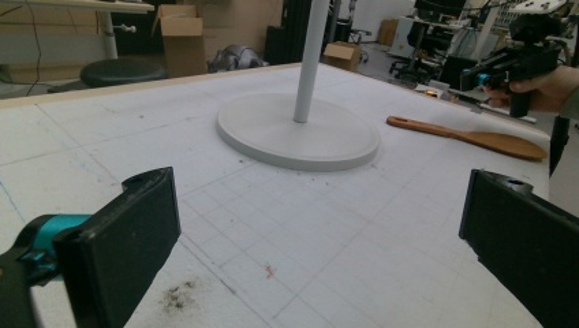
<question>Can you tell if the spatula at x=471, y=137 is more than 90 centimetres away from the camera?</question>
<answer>no</answer>
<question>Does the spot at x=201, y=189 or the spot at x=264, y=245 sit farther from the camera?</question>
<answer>the spot at x=201, y=189</answer>
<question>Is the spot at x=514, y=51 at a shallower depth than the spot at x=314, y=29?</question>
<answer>no</answer>
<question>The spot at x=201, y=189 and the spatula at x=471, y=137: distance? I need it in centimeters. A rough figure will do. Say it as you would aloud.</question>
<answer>forty-two centimetres</answer>
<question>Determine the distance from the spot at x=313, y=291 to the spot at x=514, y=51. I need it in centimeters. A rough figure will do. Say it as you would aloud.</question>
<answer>forty-seven centimetres</answer>
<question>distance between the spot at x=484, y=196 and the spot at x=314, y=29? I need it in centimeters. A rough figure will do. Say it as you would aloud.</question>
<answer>thirty centimetres</answer>
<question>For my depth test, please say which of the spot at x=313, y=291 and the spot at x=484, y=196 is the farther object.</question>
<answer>the spot at x=313, y=291</answer>
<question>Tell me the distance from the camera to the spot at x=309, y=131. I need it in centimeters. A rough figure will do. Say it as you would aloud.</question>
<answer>thirty-seven centimetres</answer>
